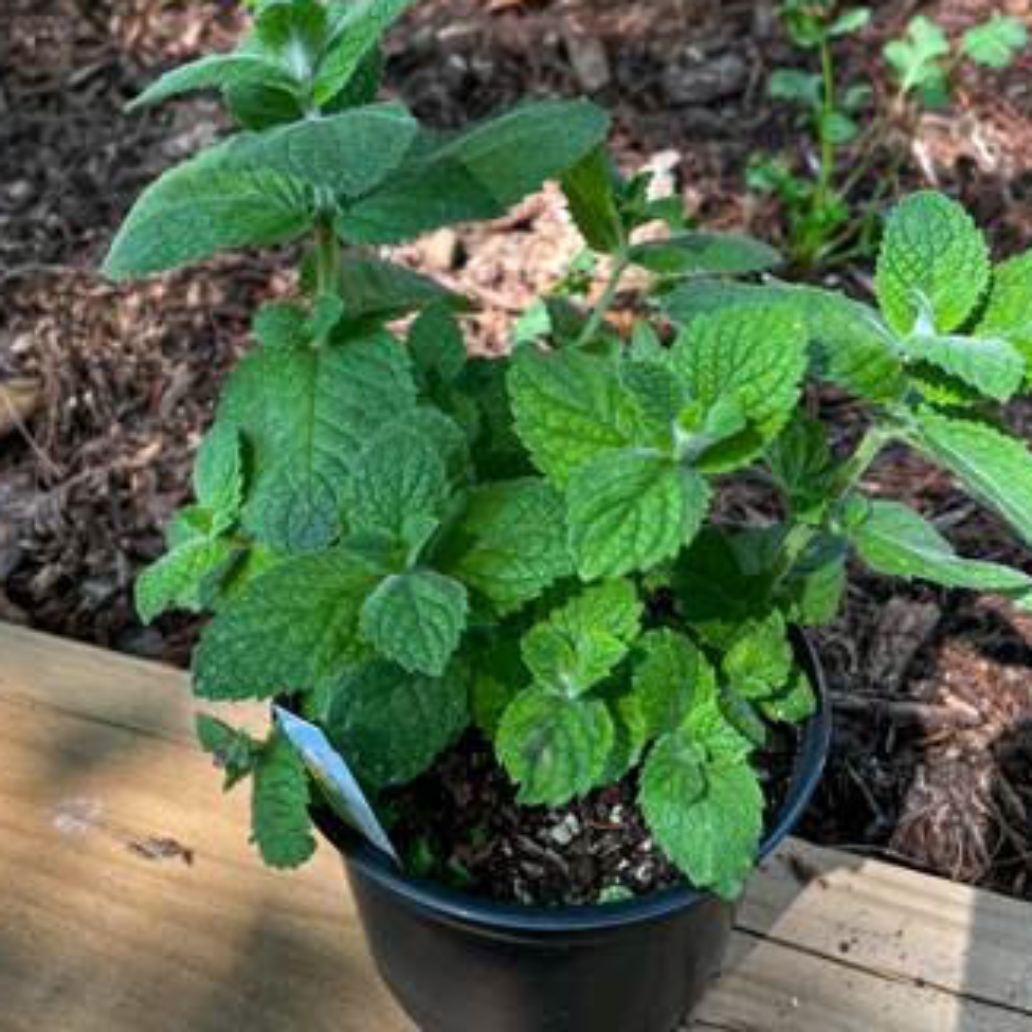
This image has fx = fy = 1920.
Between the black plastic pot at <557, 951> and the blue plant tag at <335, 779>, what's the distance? That's roughly 0.087 metres.
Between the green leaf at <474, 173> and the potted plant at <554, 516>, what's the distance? That's roughly 0.101 metres.
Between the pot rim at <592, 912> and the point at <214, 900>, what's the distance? That's roughly 0.196 metres.
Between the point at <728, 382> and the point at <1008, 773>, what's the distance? That's roughly 0.324 metres.
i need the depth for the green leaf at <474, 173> Depth: 0.545 metres.
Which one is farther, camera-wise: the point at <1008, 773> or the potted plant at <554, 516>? The point at <1008, 773>.
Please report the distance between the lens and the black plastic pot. I'd say 0.559 metres.
